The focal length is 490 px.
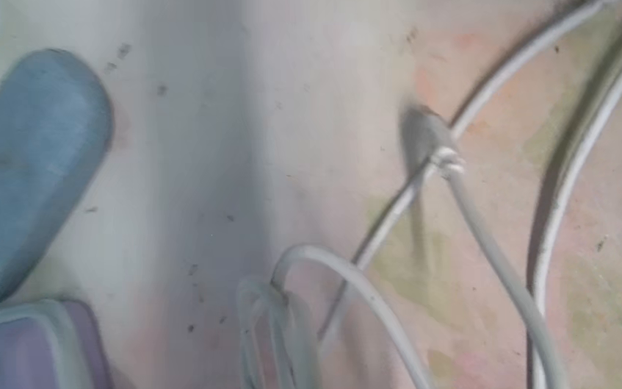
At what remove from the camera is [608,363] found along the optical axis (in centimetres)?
15.4

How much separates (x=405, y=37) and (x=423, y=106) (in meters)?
0.025

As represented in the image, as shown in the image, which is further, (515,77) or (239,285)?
(239,285)

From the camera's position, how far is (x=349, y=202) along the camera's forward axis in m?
0.191

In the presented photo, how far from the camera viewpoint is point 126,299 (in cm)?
25.5

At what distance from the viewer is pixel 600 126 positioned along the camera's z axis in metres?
0.148

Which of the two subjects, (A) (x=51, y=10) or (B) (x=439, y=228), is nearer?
(B) (x=439, y=228)

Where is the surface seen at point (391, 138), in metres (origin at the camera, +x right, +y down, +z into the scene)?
(0.030, -0.019, 0.180)

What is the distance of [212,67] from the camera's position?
0.712 ft

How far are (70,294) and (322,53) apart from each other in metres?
0.188

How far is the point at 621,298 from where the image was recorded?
15.1 centimetres

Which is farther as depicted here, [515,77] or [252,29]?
[252,29]

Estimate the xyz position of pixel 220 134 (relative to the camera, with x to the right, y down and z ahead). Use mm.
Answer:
(-40, -25, 218)

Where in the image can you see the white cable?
[551,229]

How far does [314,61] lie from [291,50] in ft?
0.038

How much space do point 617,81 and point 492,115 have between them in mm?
37

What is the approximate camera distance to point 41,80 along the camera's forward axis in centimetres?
22.8

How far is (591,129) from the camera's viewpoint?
15.0cm
